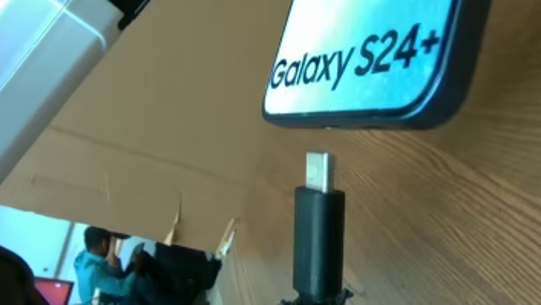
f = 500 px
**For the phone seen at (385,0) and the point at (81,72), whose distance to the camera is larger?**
The point at (81,72)

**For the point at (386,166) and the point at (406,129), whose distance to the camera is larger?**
The point at (386,166)

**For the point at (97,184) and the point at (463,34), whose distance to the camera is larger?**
The point at (97,184)

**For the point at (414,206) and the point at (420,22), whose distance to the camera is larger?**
The point at (414,206)

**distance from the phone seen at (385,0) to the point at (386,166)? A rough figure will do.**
Roughly 17 in

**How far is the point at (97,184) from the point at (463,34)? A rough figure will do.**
Roughly 32 in

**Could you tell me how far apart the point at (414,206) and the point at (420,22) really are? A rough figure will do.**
Roughly 15 in

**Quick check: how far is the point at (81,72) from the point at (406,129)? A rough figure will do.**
Roughly 9 in

